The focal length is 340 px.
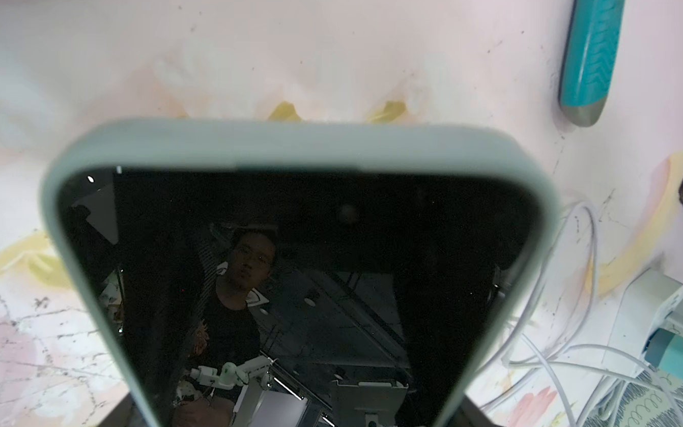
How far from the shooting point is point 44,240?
0.347 feet

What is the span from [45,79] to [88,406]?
0.131 meters

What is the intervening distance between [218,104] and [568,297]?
0.390 m

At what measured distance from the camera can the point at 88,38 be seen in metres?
0.094

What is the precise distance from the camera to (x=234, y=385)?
0.087m

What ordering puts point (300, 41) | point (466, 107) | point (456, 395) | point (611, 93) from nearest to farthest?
1. point (456, 395)
2. point (300, 41)
3. point (466, 107)
4. point (611, 93)

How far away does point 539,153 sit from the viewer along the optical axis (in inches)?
9.75

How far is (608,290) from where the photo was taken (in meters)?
0.432

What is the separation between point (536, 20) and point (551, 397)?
0.466 metres

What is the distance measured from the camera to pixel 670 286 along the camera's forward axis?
1.481 feet

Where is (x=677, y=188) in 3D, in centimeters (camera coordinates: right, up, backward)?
(34.0, 2.6, -40.6)

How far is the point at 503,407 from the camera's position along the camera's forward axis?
1.377 feet

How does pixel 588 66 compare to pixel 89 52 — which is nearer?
pixel 89 52

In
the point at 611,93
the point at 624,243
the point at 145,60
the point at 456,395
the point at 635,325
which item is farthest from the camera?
the point at 635,325

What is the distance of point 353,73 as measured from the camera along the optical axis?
148mm

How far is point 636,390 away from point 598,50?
27.49 inches

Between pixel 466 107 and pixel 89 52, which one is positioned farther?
pixel 466 107

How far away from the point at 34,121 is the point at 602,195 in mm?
388

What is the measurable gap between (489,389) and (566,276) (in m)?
0.127

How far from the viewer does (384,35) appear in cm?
14.9

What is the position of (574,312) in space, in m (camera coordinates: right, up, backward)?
(0.241, -0.097, -0.406)

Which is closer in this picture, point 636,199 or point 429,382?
point 429,382

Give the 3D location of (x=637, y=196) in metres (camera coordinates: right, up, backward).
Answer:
(0.271, 0.016, -0.363)
